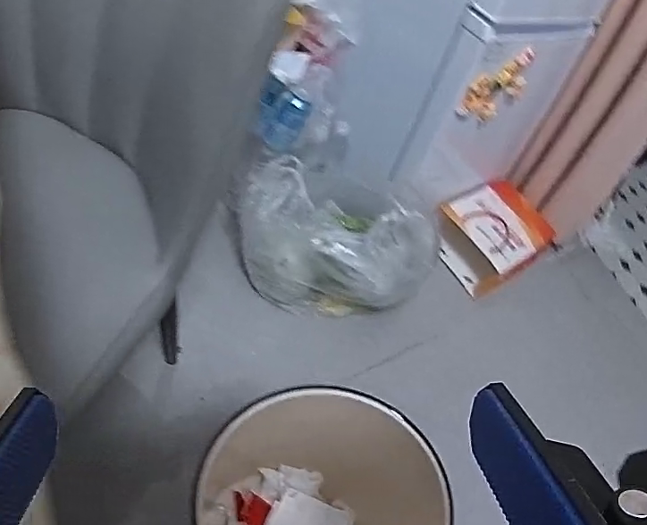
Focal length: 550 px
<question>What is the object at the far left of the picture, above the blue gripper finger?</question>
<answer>It is a grey upholstered chair.</answer>
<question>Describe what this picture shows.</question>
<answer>A gripper with blue fingers is held above a cream bin with some trash in it, on a grey floor with a grey chair, clear plastic bags and an open orange-and-white box nearby.</answer>
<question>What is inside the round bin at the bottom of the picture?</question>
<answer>Crumpled white paper and something red are inside the bin.</answer>
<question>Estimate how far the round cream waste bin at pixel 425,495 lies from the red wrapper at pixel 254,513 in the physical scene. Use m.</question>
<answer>The red wrapper at pixel 254,513 and the round cream waste bin at pixel 425,495 are 0.235 metres apart.</answer>
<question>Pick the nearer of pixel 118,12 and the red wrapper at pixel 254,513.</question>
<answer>When pixel 118,12 and the red wrapper at pixel 254,513 are compared by distance to the camera, the closer is pixel 118,12.</answer>
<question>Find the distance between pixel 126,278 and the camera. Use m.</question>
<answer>The z-distance from the camera to pixel 126,278 is 0.505 metres.</answer>
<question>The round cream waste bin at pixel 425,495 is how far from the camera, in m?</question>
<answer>From the viewpoint of this photo, the round cream waste bin at pixel 425,495 is 0.510 metres away.</answer>
